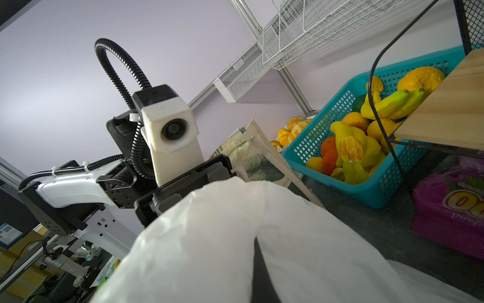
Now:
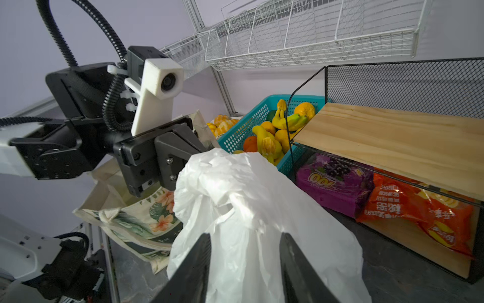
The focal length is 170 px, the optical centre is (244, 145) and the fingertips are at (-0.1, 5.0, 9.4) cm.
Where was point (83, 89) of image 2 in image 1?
[117, 138]
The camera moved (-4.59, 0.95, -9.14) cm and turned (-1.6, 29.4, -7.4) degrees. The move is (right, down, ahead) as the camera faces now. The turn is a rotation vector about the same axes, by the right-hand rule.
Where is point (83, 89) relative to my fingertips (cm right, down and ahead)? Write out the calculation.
Same point in image 1: (117, 138)
Lens distortion: small
Corrected for the turn = (117, 138) rotated by (1.6, -29.4, 7.4) degrees = (-136, 82)
Shift in x = -136 − 83 = -219 px
Pixels from centre = -136 − 244 = -380 px
Depth = (focal length × move right − pixels from centre × move ahead) ÷ shift = (170 × (-4.59) − (-380) × (-9.14)) ÷ (-219) = (-780.3 − 3473.2) ÷ (-219) = -4253.5 ÷ (-219) = 19.4 cm
Right of the camera ≈ -18.5 cm
Down from the camera ≈ -6.1 cm
From the fingertips = (right, down, depth) − fingertips = (-18.5, -6.1, 19.4) − (-0.1, 5.0, 9.4) = (-18.4, -11.1, 10.0) cm
Between the fingers? no
